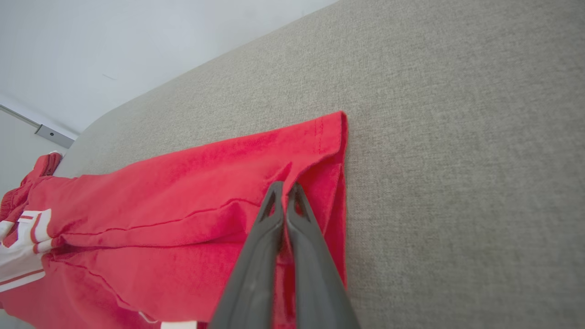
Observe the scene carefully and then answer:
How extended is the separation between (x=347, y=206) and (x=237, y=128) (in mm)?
118

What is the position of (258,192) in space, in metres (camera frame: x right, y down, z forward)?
(-0.019, 0.005, 0.127)

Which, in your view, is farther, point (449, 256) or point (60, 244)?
point (60, 244)

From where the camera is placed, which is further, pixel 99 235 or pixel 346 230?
pixel 99 235

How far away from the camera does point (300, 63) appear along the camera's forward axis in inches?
7.57

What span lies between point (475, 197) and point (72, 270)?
27.8 cm

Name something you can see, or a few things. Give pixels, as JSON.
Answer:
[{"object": "hem", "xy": [284, 185]}]

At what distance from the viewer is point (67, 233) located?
0.203 m

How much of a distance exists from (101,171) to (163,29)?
0.315 meters

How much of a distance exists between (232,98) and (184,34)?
333mm

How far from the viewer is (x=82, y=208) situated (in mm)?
207

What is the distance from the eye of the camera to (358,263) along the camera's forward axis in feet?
0.325

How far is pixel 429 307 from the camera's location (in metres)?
0.082

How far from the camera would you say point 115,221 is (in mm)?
181

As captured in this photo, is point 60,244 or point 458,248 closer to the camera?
point 458,248

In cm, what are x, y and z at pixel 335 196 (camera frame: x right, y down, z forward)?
(2.2, 0.7, 11.5)

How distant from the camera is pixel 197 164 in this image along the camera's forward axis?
0.171 m

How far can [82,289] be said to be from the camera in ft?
0.537
